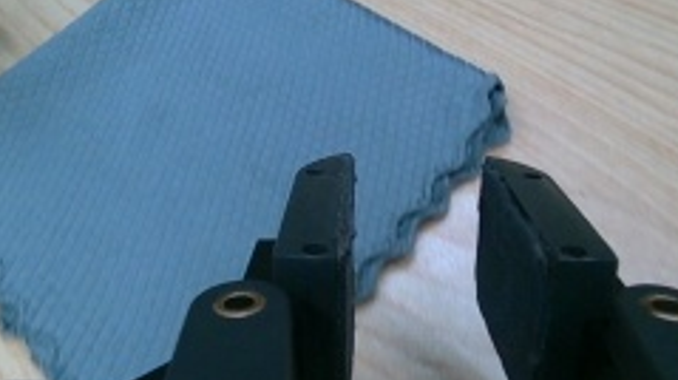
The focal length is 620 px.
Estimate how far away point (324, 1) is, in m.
0.190
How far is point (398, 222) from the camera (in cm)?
14.6
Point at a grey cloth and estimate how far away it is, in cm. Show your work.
Position in the image: (95, 182)
Edge pixels: (2, 319), (397, 28)
Size in the image = √((397 - 2)² + (319 - 28)²) = 491 px
Real size ≈ 12.7 cm
Depth = focal length · real size / size in the image = 620 · 12.7 / 491 = 16.0 cm
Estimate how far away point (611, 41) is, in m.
0.173
